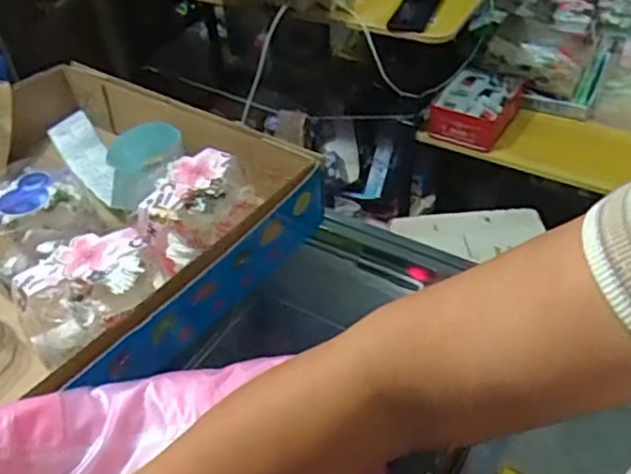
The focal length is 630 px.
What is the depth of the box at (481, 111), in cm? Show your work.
Edges: (436, 96), (513, 120)
Physical span: about 18.4 cm
Span in the image = sqrt((513 - 436)^2 + (120 - 96)^2) = 81 px
Depth = focal length * physical span / span in the image = 630 * 18.4 / 81 = 143.1 cm
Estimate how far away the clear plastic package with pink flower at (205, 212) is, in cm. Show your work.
Edges: (144, 240), (239, 167)
Physical span: about 11.8 cm
Span in the image = sqrt((239 - 144)^2 + (240 - 167)^2) = 120 px
Depth = focal length * physical span / span in the image = 630 * 11.8 / 120 = 62.0 cm
